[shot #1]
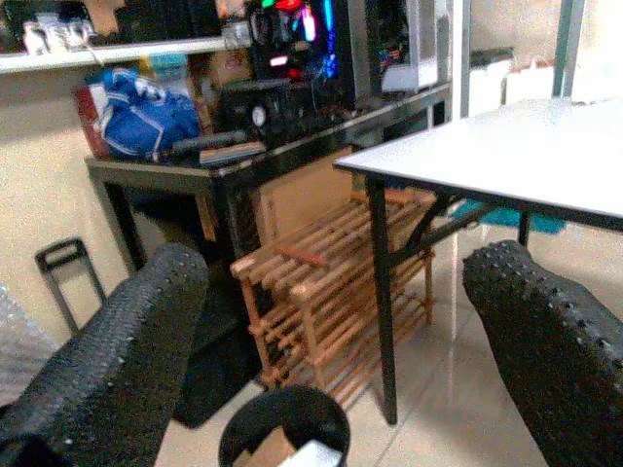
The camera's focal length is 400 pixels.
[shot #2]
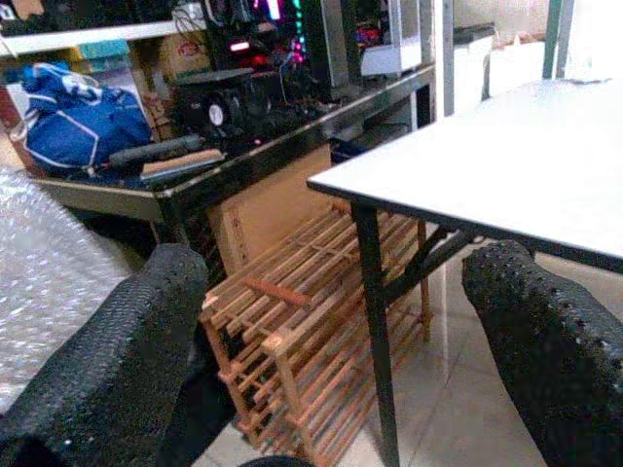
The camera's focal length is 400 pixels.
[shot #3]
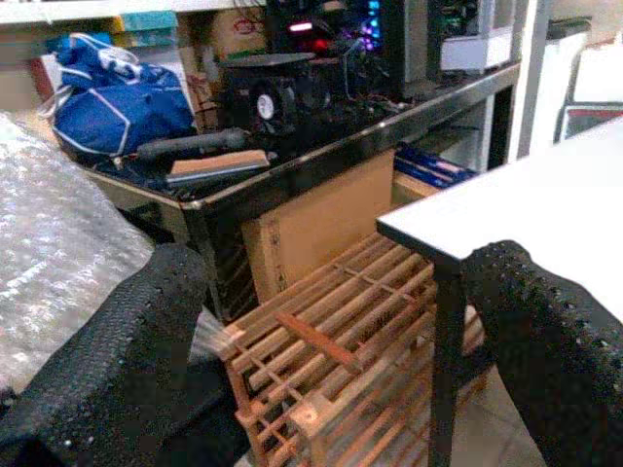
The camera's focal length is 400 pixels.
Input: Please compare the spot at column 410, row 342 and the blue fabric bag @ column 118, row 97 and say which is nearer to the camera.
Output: the spot at column 410, row 342
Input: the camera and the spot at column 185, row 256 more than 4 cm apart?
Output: yes
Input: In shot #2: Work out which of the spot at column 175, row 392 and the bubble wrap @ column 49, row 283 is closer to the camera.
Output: the spot at column 175, row 392
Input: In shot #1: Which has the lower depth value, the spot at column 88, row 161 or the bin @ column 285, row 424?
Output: the bin @ column 285, row 424
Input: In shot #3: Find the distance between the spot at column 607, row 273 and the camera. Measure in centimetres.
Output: 28.6 cm
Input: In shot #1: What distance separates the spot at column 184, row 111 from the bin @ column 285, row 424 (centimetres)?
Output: 87.4 cm
